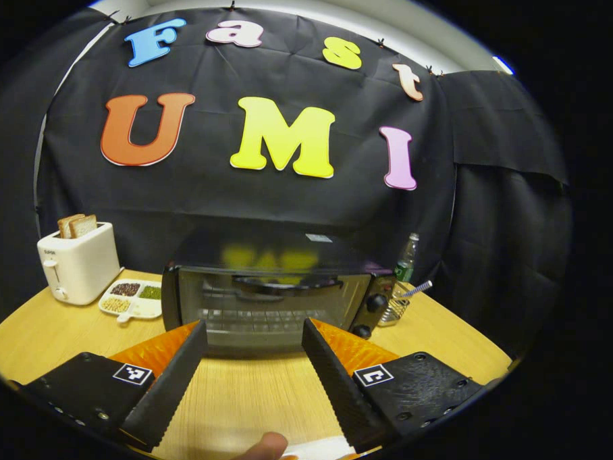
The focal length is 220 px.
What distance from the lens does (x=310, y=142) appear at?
2.141ft

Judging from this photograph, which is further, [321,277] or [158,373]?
[321,277]

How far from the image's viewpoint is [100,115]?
0.337 meters

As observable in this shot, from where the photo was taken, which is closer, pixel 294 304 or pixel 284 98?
pixel 294 304

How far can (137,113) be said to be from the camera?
41.1 cm

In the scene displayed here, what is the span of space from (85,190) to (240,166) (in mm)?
499

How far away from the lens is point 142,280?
385mm

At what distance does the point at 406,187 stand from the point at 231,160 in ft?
2.132

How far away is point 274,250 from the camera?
1.069ft

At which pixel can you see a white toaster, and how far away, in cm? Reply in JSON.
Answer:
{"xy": [79, 271], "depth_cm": 21.9}

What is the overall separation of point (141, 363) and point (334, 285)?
0.763ft

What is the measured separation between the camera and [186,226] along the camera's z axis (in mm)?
536

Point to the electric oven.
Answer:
[269,294]

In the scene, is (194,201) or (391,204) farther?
(391,204)

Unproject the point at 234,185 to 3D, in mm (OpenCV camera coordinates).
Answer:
(-202, -147, 580)

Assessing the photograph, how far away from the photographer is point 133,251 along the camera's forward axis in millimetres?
474

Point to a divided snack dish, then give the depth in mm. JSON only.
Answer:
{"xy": [132, 299], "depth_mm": 309}

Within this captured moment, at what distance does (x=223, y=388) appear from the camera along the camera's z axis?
20.2 cm

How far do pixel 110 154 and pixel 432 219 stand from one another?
48.99 inches

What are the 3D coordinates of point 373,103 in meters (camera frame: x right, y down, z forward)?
(0.295, -0.551, 0.681)
